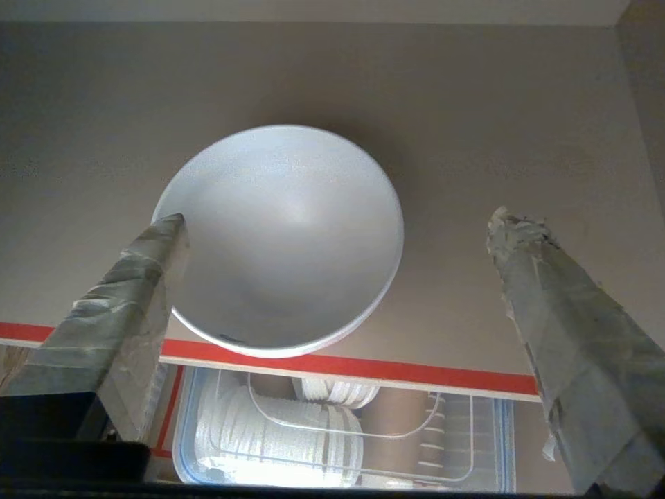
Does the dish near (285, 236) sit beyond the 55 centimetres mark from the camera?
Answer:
No
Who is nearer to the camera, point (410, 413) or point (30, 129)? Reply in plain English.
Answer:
The closer one is point (30, 129).
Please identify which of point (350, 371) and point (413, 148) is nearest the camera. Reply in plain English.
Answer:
point (350, 371)
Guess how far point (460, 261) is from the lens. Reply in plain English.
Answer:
Point (460, 261) sits about 26.6 centimetres away.
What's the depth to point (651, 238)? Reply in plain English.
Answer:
Its depth is about 26.5 centimetres.
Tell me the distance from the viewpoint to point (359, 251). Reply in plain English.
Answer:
Around 23.4 centimetres.
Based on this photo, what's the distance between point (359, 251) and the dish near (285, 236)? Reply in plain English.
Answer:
Best guess: 4.8 centimetres.
